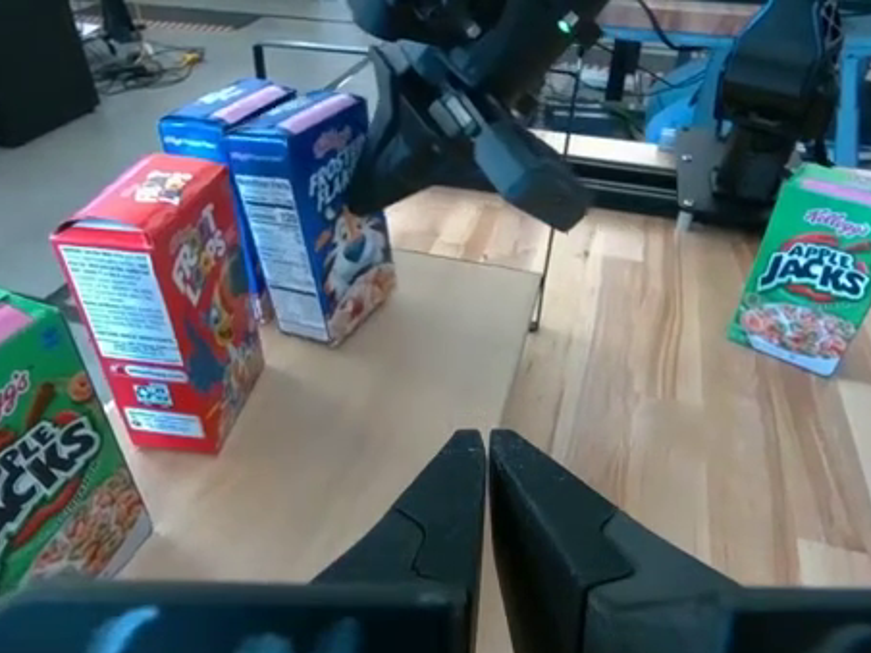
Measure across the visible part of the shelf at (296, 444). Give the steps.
True span ≈ 24.5 cm
Edges: (155, 528), (527, 309)
Apparent span = √((527 − 155)² + (528 − 309)²) = 432 px
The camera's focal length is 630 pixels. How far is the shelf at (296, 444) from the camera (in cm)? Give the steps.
Depth = focal length × true span / apparent span = 630 × 24.5 / 432 = 35.7 cm
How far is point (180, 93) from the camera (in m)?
3.63
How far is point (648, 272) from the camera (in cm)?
52.3
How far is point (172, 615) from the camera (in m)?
0.04
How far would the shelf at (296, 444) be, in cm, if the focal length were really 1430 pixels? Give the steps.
Depth = focal length × true span / apparent span = 1430 × 24.5 / 432 = 81.1 cm
